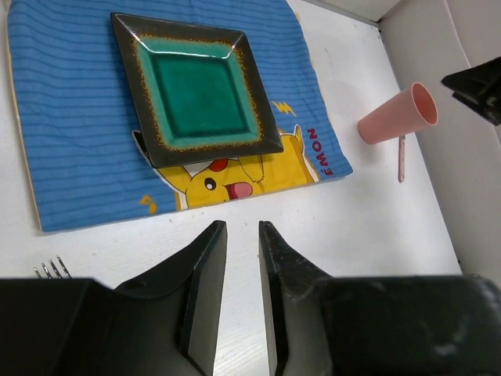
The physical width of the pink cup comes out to 2.8 in.
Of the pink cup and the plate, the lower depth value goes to the plate.
